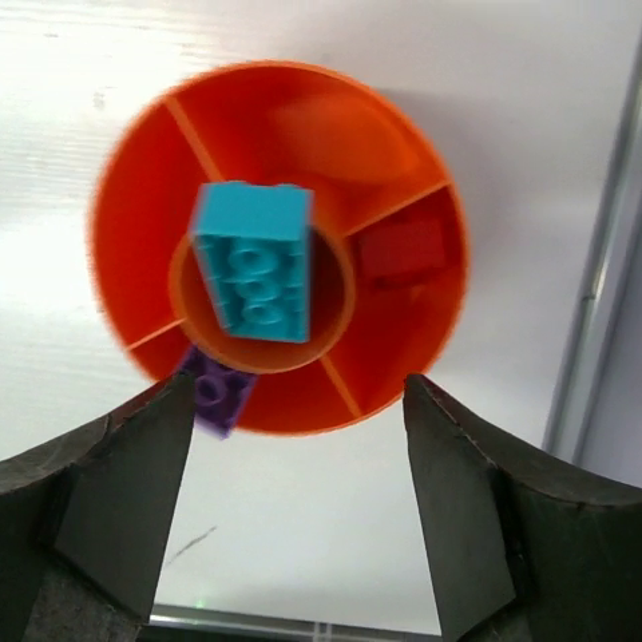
With the gripper held fixed, is a leftward move what the purple brick seen at [222, 388] needs to line up with it? Answer yes or no. no
Assuming the fingertips can cover 9 cm in a straight line, is the orange divided bowl seen at [261, 123] too far for them to reach? Answer yes or no. yes
Up or down: where is the orange divided bowl seen at [261, 123] in the image relative to the purple brick seen at [222, 388]? up
